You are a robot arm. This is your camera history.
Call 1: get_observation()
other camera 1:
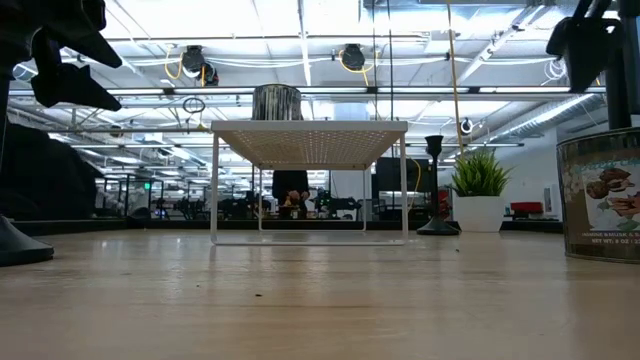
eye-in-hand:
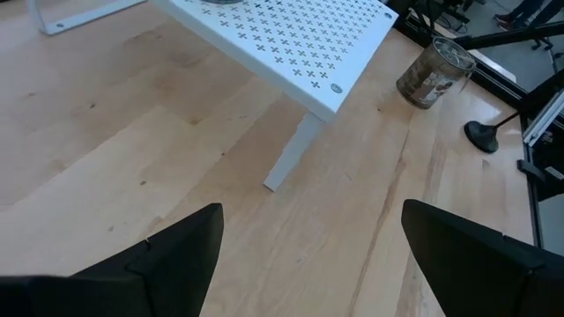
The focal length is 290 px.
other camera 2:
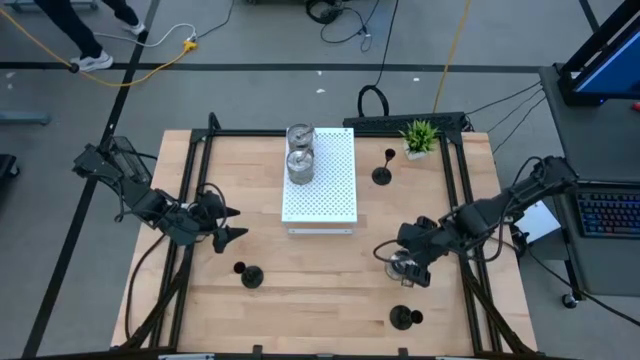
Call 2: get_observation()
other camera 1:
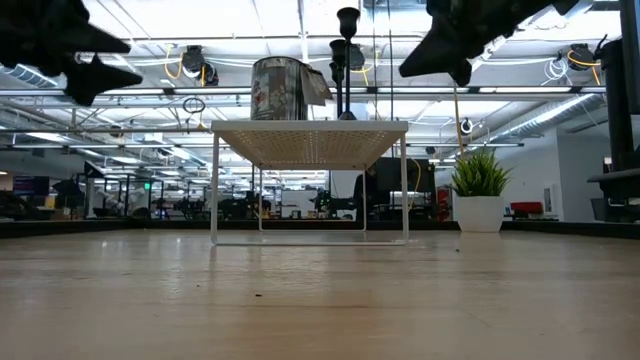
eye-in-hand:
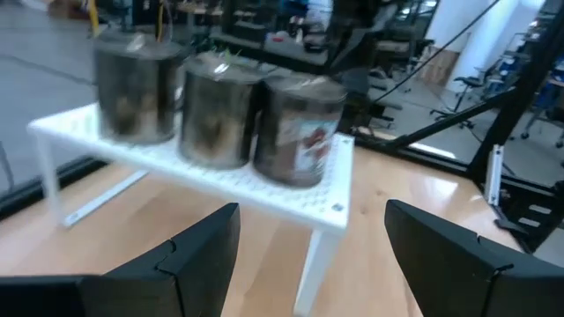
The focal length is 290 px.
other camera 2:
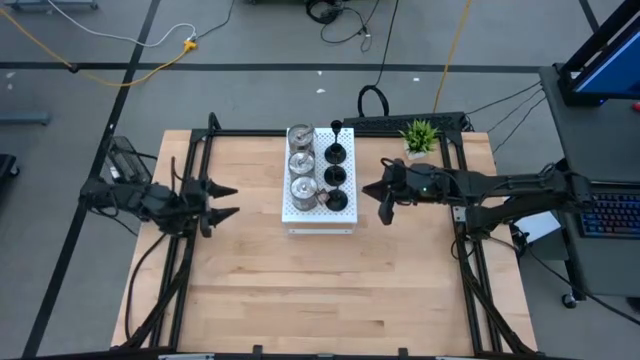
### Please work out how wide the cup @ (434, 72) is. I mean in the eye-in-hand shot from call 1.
0.07 meters

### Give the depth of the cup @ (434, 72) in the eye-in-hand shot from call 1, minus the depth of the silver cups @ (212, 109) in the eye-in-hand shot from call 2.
0.20 meters

